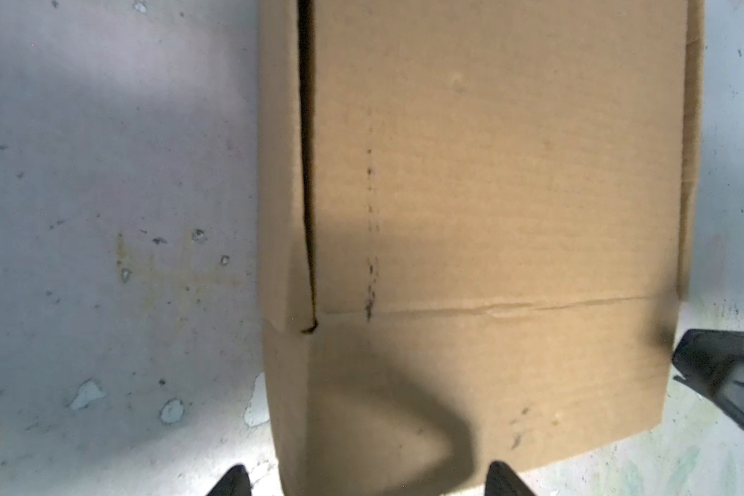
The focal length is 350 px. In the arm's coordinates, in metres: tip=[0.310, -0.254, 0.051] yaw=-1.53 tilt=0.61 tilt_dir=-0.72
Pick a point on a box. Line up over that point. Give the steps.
Box: at (478, 113)
Spot straight below the gripper: (362, 480)
Gap right in the image ≈ 0.030 m
Gap up in the image ≈ 0.091 m
Image right, in the arm's axes = (cos(yaw), sin(yaw)) = (cos(-1.53), sin(-1.53)) = (0.041, -0.999)
Image up, in the arm's axes = (-sin(yaw), cos(yaw)) = (0.999, 0.041)
Move = gap right × image right + gap up × image up = 0.030 × (0.041, -0.999) + 0.091 × (0.999, 0.041) = (0.092, -0.026) m
New position = tip + move = (0.310, -0.254) + (0.092, -0.026) = (0.402, -0.280) m
Distance to move = √(0.092² + (-0.026)²) = 0.096 m
Lined up before the move (within 0.02 m)? 0.096 ≥ 0.02, so no
